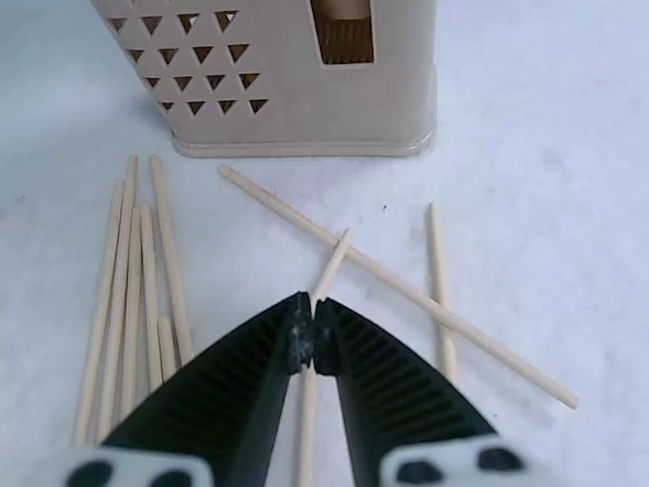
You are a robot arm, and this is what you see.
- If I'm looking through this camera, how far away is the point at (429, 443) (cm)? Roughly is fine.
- 8 centimetres
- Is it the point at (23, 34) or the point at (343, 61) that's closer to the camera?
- the point at (343, 61)
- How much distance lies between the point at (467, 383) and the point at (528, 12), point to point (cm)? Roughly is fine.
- 22 centimetres
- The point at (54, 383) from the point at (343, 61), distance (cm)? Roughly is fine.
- 19 centimetres
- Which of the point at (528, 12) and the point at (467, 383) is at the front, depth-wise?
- the point at (467, 383)
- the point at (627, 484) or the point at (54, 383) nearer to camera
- the point at (627, 484)
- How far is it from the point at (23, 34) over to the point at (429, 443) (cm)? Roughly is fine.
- 43 centimetres
